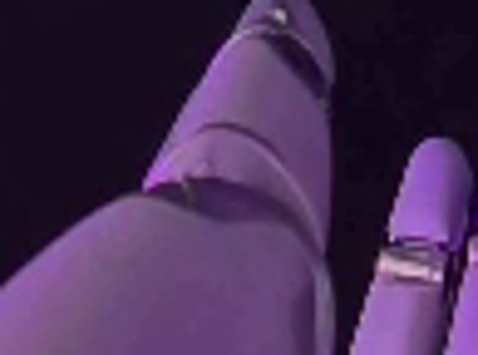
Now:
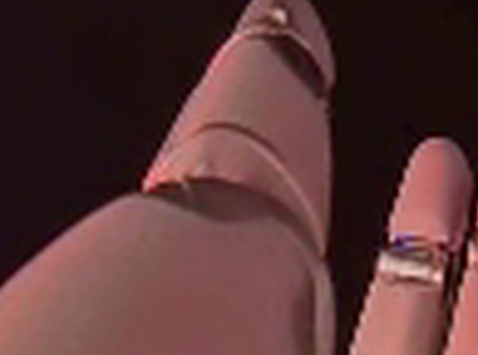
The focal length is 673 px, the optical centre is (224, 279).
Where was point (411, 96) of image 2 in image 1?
[411, 96]
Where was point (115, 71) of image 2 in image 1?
[120, 76]
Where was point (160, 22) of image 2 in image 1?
[165, 26]
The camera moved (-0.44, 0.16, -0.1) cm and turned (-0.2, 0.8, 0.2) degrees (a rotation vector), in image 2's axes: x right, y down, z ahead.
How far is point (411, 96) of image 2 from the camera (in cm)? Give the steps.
Same point in image 1: (411, 96)
Lens distortion: too large to triangulate
Estimated depth ~ 56.7 cm
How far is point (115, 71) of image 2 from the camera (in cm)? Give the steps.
Same point in image 1: (120, 76)
Lens distortion: too large to triangulate
Estimated depth ~ 66.8 cm
